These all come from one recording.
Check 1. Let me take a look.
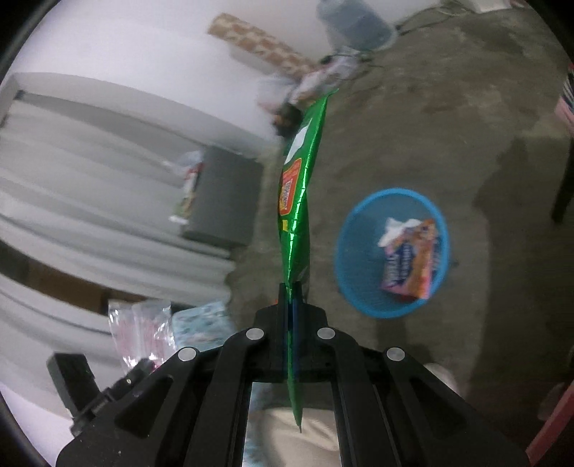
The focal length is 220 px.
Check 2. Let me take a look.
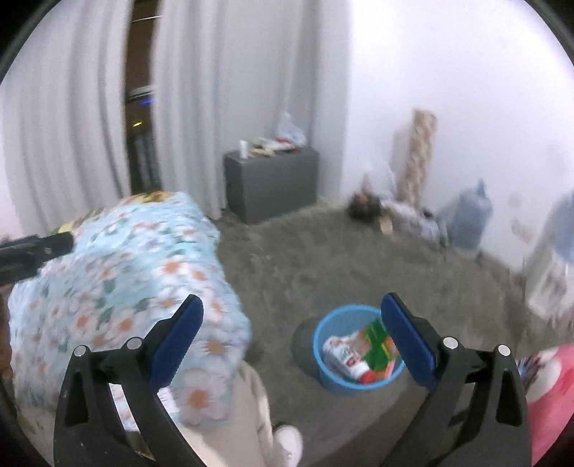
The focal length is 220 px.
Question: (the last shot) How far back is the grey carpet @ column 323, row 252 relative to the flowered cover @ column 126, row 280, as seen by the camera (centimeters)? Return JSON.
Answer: {"result_cm": 80.4}

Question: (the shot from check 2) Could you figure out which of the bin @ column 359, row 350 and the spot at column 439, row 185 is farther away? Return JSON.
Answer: {"result": "spot at column 439, row 185"}

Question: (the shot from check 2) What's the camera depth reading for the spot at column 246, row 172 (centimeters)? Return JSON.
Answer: {"result_cm": 108.6}

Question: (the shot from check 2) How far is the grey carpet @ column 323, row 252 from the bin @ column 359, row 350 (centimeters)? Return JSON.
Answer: {"result_cm": 55.7}

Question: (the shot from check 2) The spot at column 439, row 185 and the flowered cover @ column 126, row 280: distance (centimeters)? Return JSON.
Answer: {"result_cm": 165.9}

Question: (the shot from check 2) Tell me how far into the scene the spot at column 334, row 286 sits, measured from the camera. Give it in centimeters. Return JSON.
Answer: {"result_cm": 81.9}

